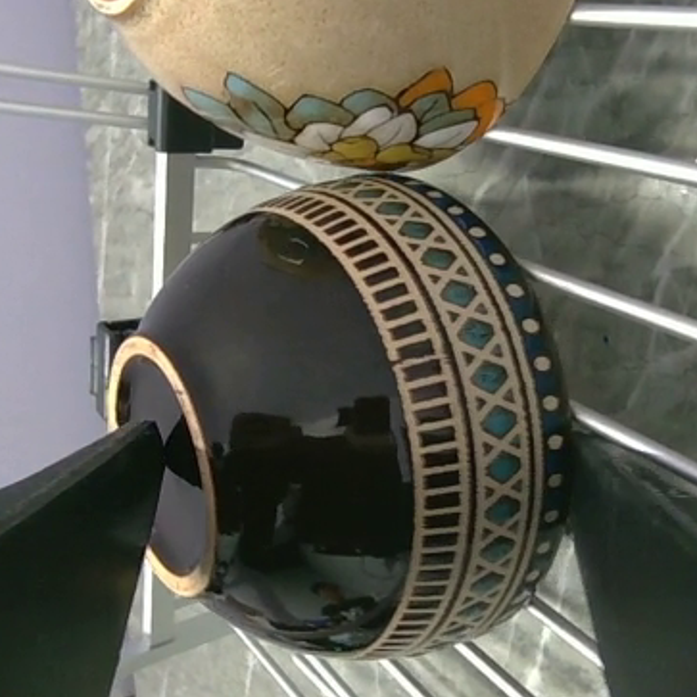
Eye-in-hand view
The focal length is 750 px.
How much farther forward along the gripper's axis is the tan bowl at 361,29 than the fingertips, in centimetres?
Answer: 3.7 centimetres from the fingertips.
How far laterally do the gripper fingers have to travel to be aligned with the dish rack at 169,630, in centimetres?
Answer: About 7.9 centimetres to the left, I think.
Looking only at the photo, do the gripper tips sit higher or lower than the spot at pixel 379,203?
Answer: In the photo, the gripper tips appear lower than the spot at pixel 379,203.
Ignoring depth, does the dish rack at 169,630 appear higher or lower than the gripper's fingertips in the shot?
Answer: In the shot, the dish rack at 169,630 appears lower than the gripper's fingertips.
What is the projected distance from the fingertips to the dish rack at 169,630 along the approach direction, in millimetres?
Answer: The dish rack at 169,630 is 17 millimetres ahead.
